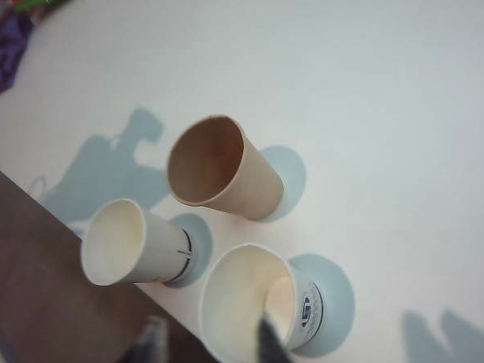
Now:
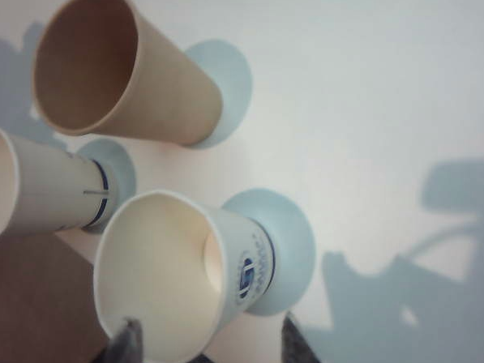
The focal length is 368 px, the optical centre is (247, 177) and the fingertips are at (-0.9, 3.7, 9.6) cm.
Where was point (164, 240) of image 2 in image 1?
[243, 284]
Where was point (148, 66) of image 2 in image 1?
[247, 163]
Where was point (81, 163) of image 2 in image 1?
[176, 229]
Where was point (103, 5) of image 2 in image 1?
[218, 126]
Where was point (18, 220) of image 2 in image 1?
[139, 266]
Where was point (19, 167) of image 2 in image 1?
[147, 227]
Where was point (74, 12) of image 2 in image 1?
[198, 129]
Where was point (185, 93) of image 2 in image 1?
[263, 181]
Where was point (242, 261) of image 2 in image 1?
[304, 298]
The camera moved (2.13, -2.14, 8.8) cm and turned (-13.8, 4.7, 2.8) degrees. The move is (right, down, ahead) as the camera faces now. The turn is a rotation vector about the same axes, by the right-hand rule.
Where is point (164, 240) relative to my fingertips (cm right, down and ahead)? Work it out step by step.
In image 1: (243, 284)
Lens distortion: small
Without the rotation = (243, 284) rotated by (13.8, -4.7, -2.8) degrees = (216, 193)
Shift in x = 216 - 164 = 52 px
Pixels from centre = 216 - 247 = -31 px
Depth = (focal length · move right - pixels from centre · move ahead) / shift = (368 · 2.13 - (-31) · 8.8) / 52 = (783.84 - (-272.8)) / 52 = 1056.64 / 52 = 20.3 cm
Right of the camera = (x - centre x) · depth / focal length = (164 - 247) · 20.3 / 368 = -4.6 cm
Down from the camera = (y - centre y) · depth / focal length = (240 - 177) · 20.3 / 368 = 3.5 cm
From the fingertips = (right, down, depth) - fingertips = (-4.6, 3.5, 20.3) - (-0.9, 3.7, 9.6) = (-3.7, -0.2, 10.7) cm
Between the fingers? no
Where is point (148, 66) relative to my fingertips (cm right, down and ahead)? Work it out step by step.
In image 1: (247, 163)
Lens distortion: small
Without the rotation = (247, 163) rotated by (13.8, -4.7, -2.8) degrees = (213, 72)
Shift in x = 213 - 148 = 65 px
Pixels from centre = 213 - 247 = -34 px
Depth = (focal length · move right - pixels from centre · move ahead) / shift = (368 · 2.13 - (-34) · 8.8) / 65 = (783.84 - (-299.2)) / 65 = 1083.04 / 65 = 16.7 cm
Right of the camera = (x - centre x) · depth / focal length = (148 - 247) · 16.7 / 368 = -4.5 cm
Down from the camera = (y - centre y) · depth / focal length = (66 - 177) · 16.7 / 368 = -5.0 cm
From the fingertips = (right, down, depth) - fingertips = (-4.5, -5.0, 16.7) - (-0.9, 3.7, 9.6) = (-3.6, -8.7, 7.1) cm
Between the fingers? no
